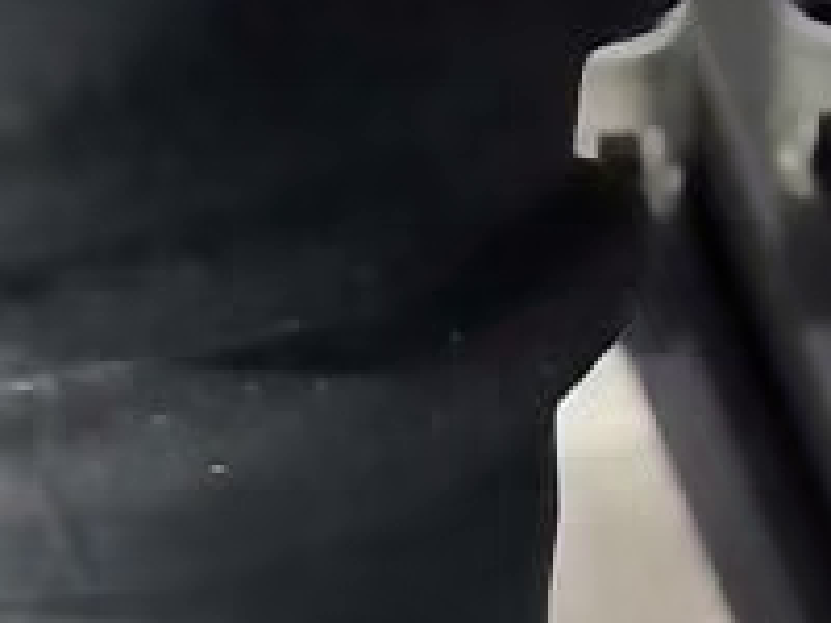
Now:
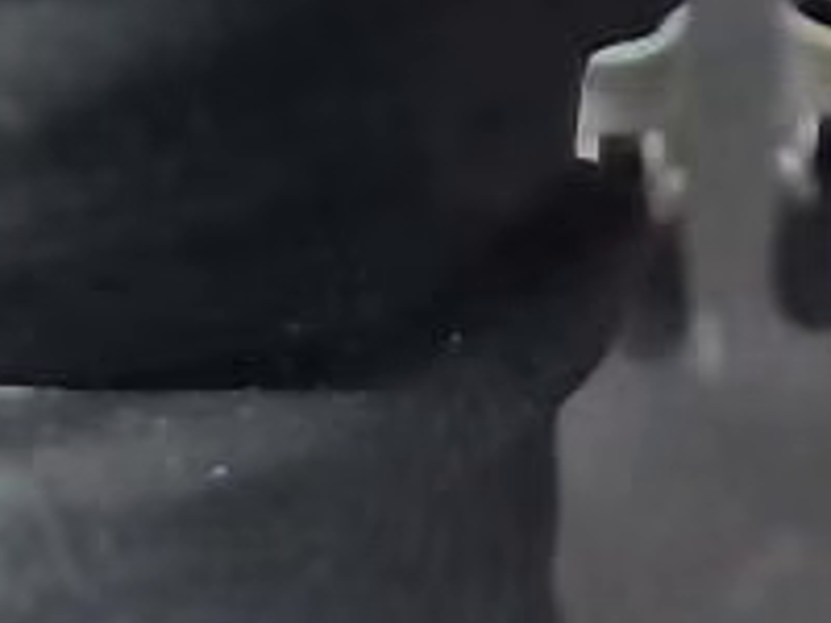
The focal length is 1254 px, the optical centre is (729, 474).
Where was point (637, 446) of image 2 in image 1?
out of view
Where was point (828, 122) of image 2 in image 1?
on the gripper
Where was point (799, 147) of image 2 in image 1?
on the gripper
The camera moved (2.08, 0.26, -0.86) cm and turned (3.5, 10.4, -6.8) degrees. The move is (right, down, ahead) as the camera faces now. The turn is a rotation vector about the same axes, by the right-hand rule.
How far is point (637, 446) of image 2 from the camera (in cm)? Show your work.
Same point in image 1: out of view, so can't triangulate
Estimated depth ≈ 30.7 cm
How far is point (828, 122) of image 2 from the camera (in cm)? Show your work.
Same point in image 1: it moves with the camera, so can't triangulate
Estimated depth ≈ 17.6 cm
